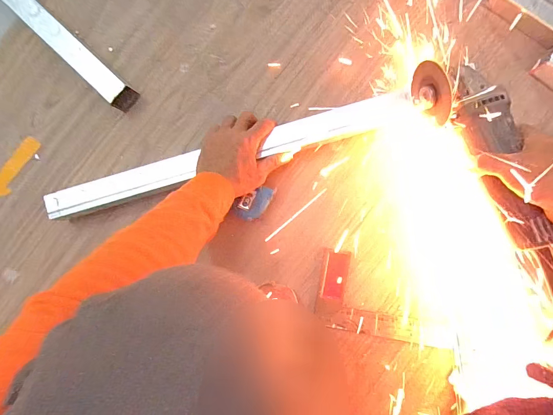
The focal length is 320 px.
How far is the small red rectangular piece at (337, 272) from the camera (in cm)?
49.9
